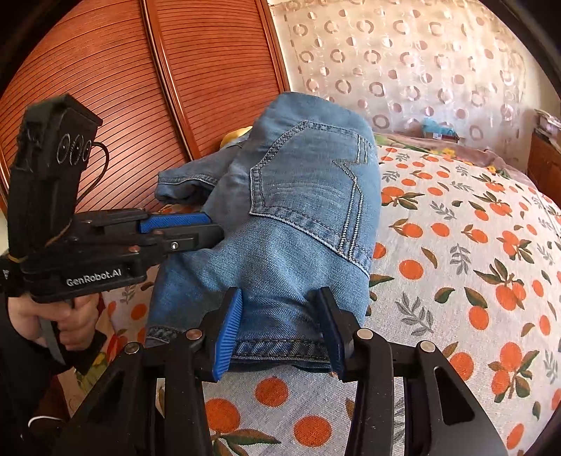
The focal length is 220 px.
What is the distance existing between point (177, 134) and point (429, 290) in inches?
32.82

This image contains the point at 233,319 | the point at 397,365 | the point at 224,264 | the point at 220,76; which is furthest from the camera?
the point at 220,76

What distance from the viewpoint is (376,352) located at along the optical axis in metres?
0.07

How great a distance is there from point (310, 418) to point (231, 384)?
60 mm

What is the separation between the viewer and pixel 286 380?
0.13m

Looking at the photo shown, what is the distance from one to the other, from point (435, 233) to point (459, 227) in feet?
0.14

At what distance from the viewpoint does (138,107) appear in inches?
20.41

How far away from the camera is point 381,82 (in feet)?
4.60

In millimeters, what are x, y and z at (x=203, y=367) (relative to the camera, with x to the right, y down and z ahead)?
(-26, 44, 65)

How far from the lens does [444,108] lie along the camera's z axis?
3.995 feet

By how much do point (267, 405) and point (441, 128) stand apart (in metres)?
2.07

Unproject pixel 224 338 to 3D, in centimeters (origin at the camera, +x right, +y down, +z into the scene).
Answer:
(-2.2, 4.0, 8.3)

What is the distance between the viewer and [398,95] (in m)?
1.40

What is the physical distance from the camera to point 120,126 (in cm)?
49.1

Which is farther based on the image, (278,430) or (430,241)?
(430,241)

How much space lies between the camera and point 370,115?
167.3cm

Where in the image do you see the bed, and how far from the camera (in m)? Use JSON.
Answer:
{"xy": [455, 280], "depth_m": 0.153}

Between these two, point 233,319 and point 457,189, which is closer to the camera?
point 233,319
